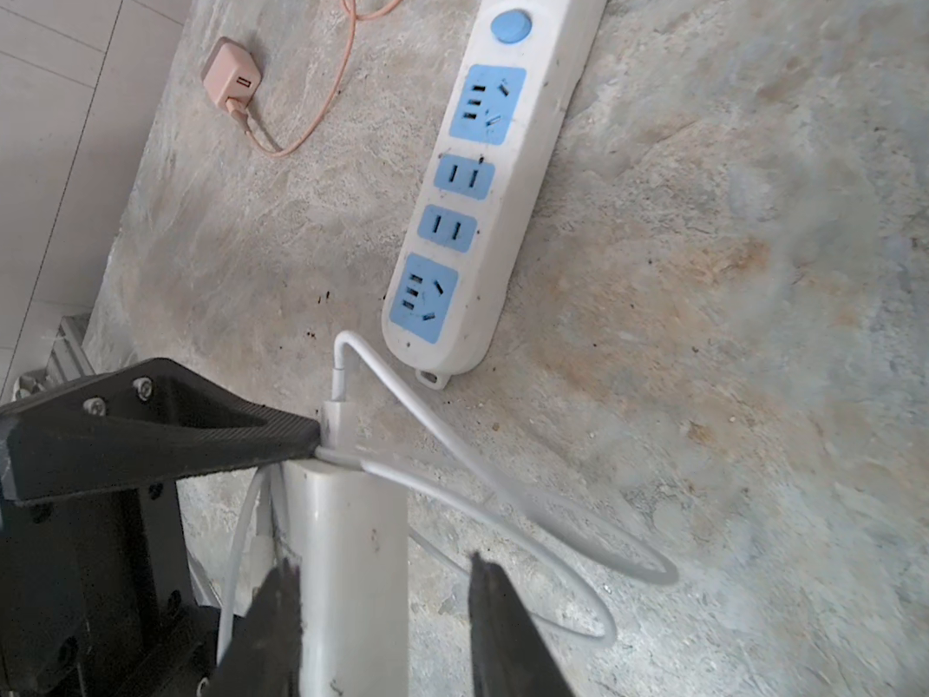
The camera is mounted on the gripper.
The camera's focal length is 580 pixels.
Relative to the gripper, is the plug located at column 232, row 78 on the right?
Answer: No
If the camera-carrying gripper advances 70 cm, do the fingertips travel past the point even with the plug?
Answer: Yes
